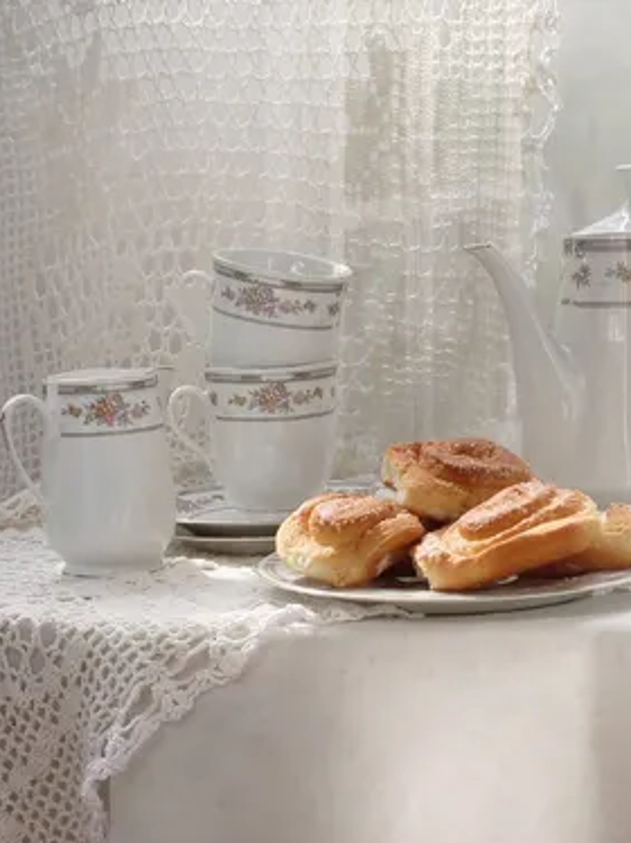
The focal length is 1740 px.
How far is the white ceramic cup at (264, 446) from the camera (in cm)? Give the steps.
Endpoints: (170, 428), (337, 428)
Real size ≈ 11.9 cm
Apparent size = 337 - 170 = 167 px
Depth = focal length * real size / apparent size = 1740 * 11.9 / 167 = 124.0 cm
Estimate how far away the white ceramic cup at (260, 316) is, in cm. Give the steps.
Endpoints: (169, 296), (345, 296)
Real size ≈ 12.4 cm
Apparent size = 345 - 169 = 176 px
Depth = focal length * real size / apparent size = 1740 * 12.4 / 176 = 122.6 cm
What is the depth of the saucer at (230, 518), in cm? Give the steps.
Endpoints: (177, 510), (286, 517)
Real size ≈ 7.8 cm
Apparent size = sqrt((286 - 177)^2 + (517 - 510)^2) = 109 px
Depth = focal length * real size / apparent size = 1740 * 7.8 / 109 = 124.5 cm
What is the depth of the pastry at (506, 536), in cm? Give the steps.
Endpoints: (415, 569), (594, 502)
Real size ≈ 11.1 cm
Apparent size = sqrt((594 - 415)^2 + (569 - 502)^2) = 191 px
Depth = focal length * real size / apparent size = 1740 * 11.1 / 191 = 101.1 cm
